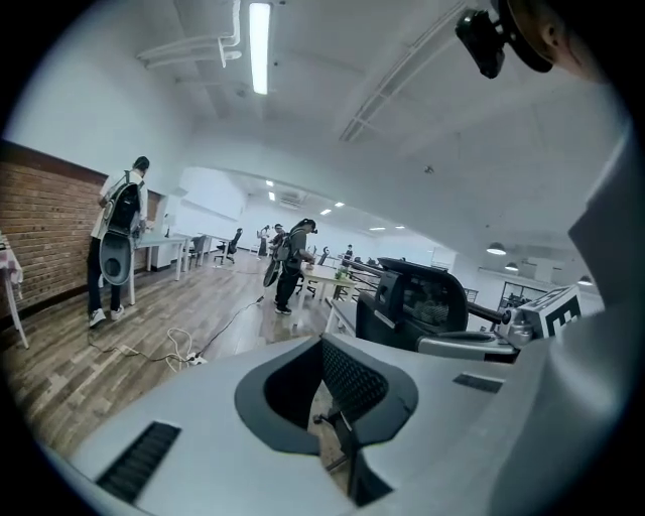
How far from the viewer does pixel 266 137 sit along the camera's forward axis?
2.21 meters

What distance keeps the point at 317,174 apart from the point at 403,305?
278.0 cm

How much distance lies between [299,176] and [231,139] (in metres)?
1.46

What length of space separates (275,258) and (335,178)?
1.83 meters

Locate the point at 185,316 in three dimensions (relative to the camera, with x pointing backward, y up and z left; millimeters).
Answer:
(-1312, -671, 1530)

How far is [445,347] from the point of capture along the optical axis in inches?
4.66

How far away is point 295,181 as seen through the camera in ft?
8.33

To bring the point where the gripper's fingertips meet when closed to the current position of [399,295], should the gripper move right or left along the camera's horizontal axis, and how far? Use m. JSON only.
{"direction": "right", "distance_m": 0.187}

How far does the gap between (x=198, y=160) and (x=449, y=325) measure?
356.7 centimetres

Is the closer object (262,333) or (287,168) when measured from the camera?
(262,333)

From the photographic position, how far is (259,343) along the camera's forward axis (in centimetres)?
140.0

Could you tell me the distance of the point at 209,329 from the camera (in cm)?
131.1

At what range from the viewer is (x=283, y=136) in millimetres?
2264

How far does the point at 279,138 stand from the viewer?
2.26 metres

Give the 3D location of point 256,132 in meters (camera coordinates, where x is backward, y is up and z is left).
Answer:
(-2.142, 2.239, 1.166)

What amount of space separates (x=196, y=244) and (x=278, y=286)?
2.01 meters

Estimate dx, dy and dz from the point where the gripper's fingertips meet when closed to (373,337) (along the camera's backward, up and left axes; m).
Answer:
(-0.424, -0.256, -0.192)

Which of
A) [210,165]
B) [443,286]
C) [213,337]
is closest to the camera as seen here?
[443,286]

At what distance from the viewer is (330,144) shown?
8.055ft

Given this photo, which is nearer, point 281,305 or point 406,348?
point 406,348

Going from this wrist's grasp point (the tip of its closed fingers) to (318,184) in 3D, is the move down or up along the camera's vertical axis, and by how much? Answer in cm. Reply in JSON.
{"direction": "up", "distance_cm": 139.3}

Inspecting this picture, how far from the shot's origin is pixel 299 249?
2079mm

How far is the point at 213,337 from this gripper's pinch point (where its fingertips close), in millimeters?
1731

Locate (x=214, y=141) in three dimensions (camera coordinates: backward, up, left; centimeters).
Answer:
(-199.2, 208.8, 193.2)

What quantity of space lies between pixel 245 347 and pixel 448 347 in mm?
1655

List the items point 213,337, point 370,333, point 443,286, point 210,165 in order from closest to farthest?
point 443,286 → point 370,333 → point 213,337 → point 210,165

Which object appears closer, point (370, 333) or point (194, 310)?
point (370, 333)
